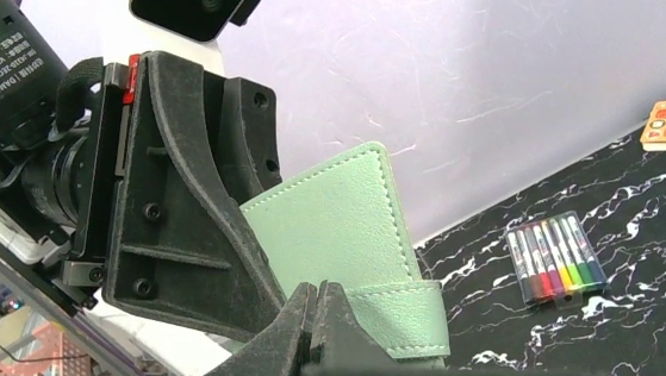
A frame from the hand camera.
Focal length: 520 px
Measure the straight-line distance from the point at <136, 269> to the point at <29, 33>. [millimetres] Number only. 129
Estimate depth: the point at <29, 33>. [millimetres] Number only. 245
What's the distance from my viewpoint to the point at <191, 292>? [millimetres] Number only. 190
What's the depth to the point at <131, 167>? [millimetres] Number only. 199
